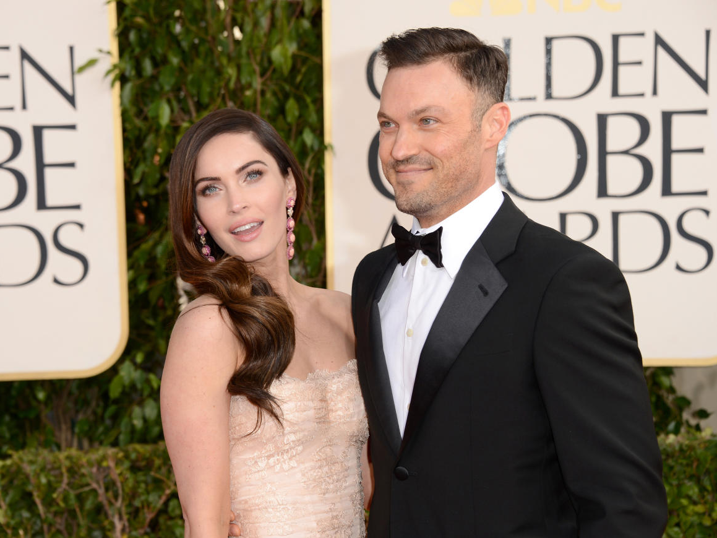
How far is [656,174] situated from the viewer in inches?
136

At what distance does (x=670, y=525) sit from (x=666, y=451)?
1.16 ft

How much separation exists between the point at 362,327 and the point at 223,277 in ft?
1.65

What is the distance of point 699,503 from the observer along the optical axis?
11.5 ft

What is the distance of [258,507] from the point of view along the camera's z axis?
2.21 metres

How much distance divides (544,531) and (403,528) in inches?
13.5

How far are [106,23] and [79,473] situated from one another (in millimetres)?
2258

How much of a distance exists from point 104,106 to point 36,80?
34 cm

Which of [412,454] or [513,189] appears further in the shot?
[513,189]

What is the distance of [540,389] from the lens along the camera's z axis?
1.60 meters

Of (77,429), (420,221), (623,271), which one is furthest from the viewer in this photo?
(77,429)

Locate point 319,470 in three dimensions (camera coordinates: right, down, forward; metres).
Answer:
(-0.12, 0.64, 2.27)

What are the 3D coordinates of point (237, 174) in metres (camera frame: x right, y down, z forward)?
(-0.40, -0.31, 2.36)

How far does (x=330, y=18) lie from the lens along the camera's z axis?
3.47 m

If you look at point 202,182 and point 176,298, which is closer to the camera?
point 202,182

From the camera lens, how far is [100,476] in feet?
11.7

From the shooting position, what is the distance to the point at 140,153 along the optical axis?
151 inches

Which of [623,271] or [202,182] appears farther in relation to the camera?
[623,271]

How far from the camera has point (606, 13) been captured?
11.2 feet

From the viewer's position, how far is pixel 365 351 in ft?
6.75

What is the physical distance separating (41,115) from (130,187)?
60 cm

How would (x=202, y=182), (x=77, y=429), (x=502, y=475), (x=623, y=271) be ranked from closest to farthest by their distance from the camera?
(x=502, y=475) < (x=202, y=182) < (x=623, y=271) < (x=77, y=429)

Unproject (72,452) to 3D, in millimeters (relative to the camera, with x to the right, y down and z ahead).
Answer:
(-1456, 936, 3622)
